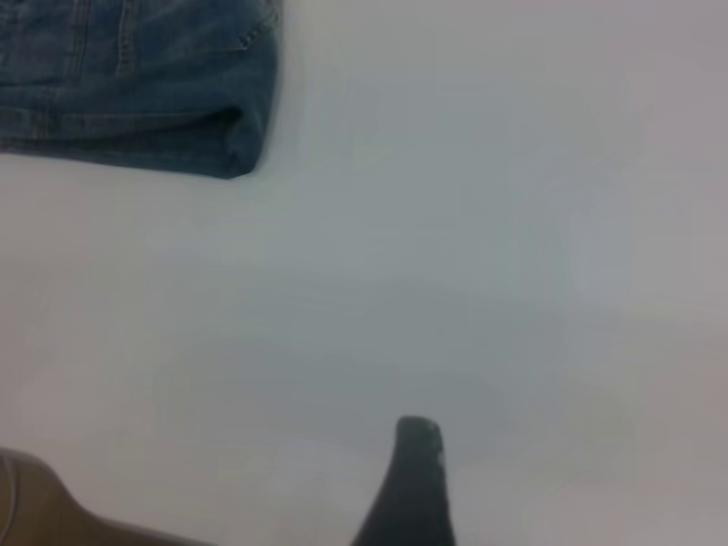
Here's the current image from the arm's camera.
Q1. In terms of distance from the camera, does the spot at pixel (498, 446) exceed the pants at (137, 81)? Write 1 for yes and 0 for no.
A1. 0

